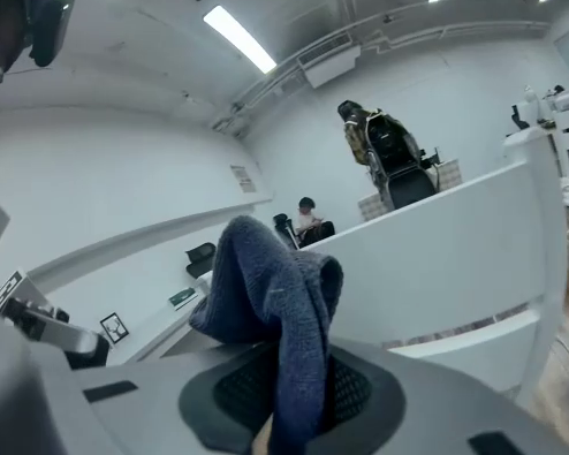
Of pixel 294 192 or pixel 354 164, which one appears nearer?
pixel 354 164

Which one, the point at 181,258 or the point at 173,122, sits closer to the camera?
the point at 181,258

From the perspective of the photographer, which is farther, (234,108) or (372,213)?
(234,108)

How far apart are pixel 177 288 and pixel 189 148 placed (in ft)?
6.391

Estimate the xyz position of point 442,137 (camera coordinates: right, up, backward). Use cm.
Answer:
(259.1, 163.2, -217.1)

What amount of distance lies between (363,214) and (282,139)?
264.5cm

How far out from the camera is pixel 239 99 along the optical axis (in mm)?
2554

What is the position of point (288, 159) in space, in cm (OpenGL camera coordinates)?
(6.6, 136.5, -346.1)

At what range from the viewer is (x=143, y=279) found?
1307 millimetres

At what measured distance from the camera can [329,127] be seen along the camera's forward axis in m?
2.999

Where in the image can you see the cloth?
(280, 304)

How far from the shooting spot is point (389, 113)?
2.492m

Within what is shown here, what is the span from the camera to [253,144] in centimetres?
367.3

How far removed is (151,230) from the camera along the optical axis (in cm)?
154.8

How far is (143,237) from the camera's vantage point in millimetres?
1458

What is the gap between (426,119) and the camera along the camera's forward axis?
2230 mm

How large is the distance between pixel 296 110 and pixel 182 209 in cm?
278.9

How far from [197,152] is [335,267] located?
116.68 inches
